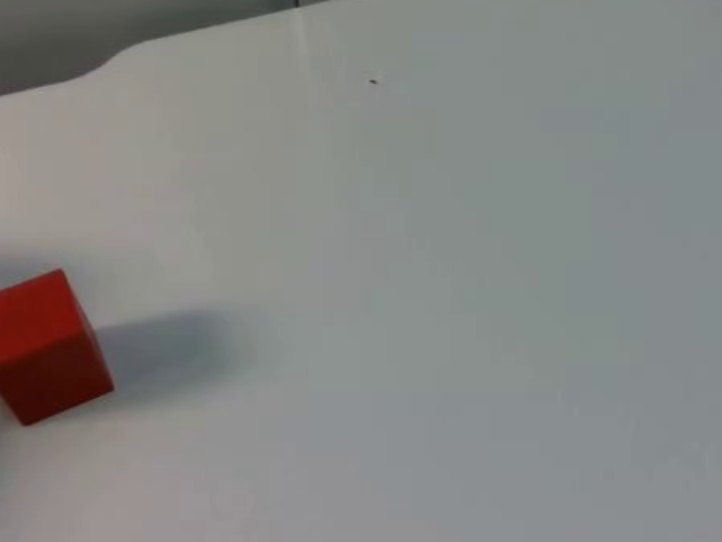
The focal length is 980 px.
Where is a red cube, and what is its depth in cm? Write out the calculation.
Position in the image: (45, 365)
Edge pixels: (12, 286), (62, 408)
Size in pixels = √((62 - 12)² + (408 - 286)²) = 132 px
Physical size ≈ 6.7 cm
Distance from the camera = focal length × physical size / size in pixels = 980 × 6.7 / 132 = 49.7 cm
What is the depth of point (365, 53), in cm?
70.8
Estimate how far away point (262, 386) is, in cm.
51.4
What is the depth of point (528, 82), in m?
0.67
